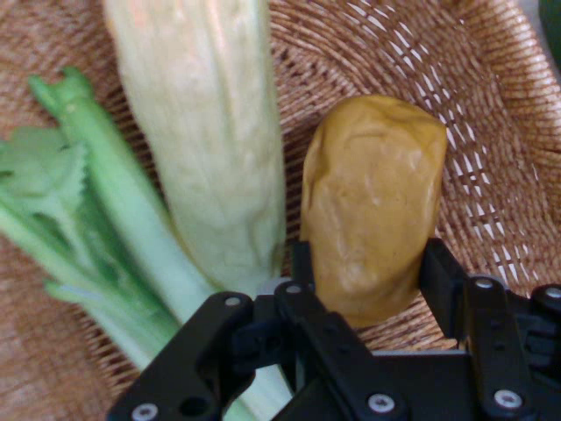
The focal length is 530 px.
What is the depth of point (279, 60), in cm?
24.9
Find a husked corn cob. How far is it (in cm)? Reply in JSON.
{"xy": [210, 148], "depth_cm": 18.3}
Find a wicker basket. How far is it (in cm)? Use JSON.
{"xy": [490, 106], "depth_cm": 19.9}
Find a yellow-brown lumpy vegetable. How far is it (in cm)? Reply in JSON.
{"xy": [372, 202], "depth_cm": 18.7}
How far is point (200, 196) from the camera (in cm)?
19.3
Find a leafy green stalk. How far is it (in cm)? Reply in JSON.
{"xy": [87, 211], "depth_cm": 21.4}
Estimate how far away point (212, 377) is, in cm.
12.1
